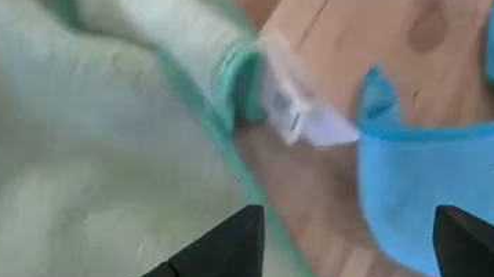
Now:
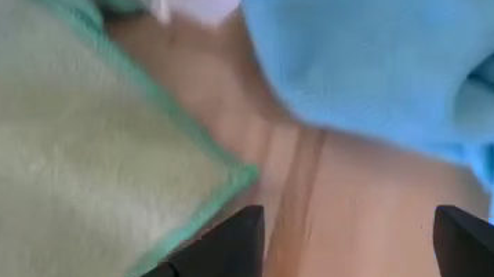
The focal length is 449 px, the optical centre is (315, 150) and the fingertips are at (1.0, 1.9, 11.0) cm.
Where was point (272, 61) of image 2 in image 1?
[372, 194]
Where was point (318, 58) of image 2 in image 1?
[413, 202]
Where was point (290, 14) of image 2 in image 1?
[398, 158]
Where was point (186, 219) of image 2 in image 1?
out of view
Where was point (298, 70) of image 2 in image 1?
[393, 208]
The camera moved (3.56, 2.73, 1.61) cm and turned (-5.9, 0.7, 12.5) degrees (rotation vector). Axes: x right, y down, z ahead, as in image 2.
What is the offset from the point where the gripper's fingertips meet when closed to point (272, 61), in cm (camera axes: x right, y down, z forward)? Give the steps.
Same point in image 1: (372, 194)
Lens distortion: small
Corrected for the turn = (372, 194) rotated by (5.9, -0.7, -12.5) degrees = (369, 135)
Disparity in x = 369 - 272 = 97 px
Pixels from centre = 369 - 315 = 54 px
Depth = (focal length * move right - pixels from centre * move ahead) / disparity = (449 * 3.56 - 54 * 1.61) / 97 = (1598.44 - 86.94) / 97 = 1511.5 / 97 = 15.6 cm
Right of the camera = (x - centre x) * depth / focal length = (272 - 315) * 15.6 / 449 = -1.5 cm
Down from the camera = (y - centre y) * depth / focal length = (61 - 150) * 15.6 / 449 = -3.1 cm
From the fingertips = (right, down, depth) - fingertips = (-1.5, -3.1, 15.6) - (1.0, 1.9, 11.0) = (-2.5, -5.0, 4.6) cm
Would the fingertips close on that exact spot? no
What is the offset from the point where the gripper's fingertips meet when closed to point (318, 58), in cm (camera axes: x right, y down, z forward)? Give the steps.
Same point in image 1: (413, 202)
Lens distortion: small
Corrected for the turn = (413, 202) rotated by (5.9, -0.7, -12.5) degrees = (411, 134)
Disparity in x = 411 - 318 = 93 px
Pixels from centre = 411 - 315 = 96 px
Depth = (focal length * move right - pixels from centre * move ahead) / disparity = (449 * 3.56 - 96 * 1.61) / 93 = (1598.44 - 154.56) / 93 = 1443.88 / 93 = 15.5 cm
Right of the camera = (x - centre x) * depth / focal length = (318 - 315) * 15.5 / 449 = 0.1 cm
Down from the camera = (y - centre y) * depth / focal length = (58 - 150) * 15.5 / 449 = -3.2 cm
From the fingertips = (right, down, depth) - fingertips = (0.1, -3.2, 15.5) - (1.0, 1.9, 11.0) = (-0.9, -5.1, 4.5) cm
Would the fingertips close on that exact spot? no
